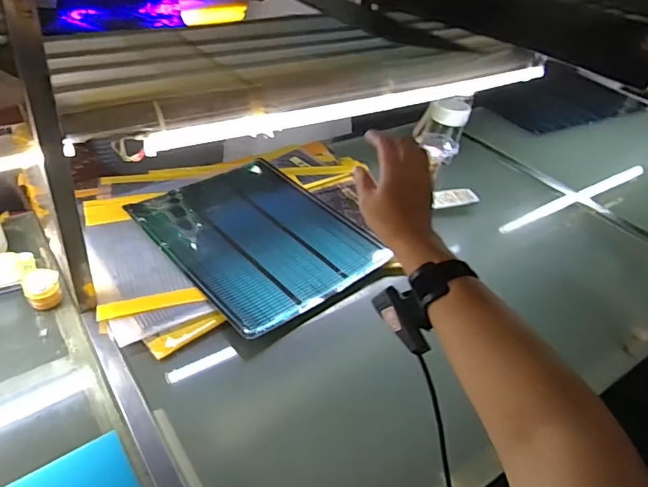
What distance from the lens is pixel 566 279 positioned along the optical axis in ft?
4.311

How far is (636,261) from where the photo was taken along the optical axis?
1.170 metres

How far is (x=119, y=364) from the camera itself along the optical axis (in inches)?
25.79

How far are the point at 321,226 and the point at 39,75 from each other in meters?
0.598

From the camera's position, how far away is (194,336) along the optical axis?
72.1 centimetres

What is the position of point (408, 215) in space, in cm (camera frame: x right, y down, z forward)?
(8.5, -2.8, 52.0)

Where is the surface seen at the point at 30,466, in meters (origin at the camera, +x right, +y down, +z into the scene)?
(-0.355, 0.270, 0.546)

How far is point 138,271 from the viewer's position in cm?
78.2

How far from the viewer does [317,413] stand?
812mm

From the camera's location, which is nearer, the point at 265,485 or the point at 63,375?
the point at 63,375

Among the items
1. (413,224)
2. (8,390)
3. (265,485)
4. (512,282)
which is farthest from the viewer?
(512,282)

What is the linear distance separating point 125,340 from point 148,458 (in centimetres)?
18.2

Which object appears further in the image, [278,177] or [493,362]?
[278,177]

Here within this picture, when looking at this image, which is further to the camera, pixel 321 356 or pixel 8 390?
pixel 321 356

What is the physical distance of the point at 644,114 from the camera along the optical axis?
1962 mm

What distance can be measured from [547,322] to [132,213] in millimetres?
1097

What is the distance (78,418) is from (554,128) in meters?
1.571

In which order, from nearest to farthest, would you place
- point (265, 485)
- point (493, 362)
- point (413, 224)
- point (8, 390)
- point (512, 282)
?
point (493, 362), point (413, 224), point (8, 390), point (265, 485), point (512, 282)

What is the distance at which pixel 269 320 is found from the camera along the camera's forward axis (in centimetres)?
74.8

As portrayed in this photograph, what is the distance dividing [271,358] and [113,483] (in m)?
0.337

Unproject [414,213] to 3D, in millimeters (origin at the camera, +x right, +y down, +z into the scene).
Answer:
(92, -31, 524)

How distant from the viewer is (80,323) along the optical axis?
27.24 inches

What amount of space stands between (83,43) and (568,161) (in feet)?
4.792
